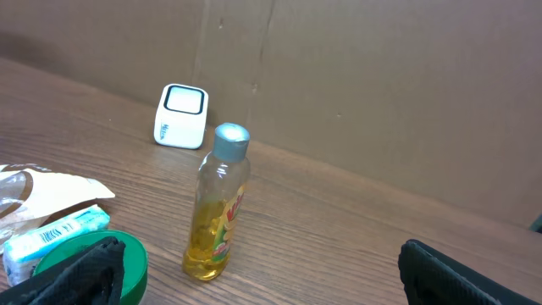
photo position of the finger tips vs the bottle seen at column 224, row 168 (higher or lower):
lower
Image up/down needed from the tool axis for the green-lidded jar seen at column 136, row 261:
down
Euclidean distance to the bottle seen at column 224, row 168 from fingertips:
151 mm
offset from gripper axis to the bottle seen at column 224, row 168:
39 mm left, then 42 mm down
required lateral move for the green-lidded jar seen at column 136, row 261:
left
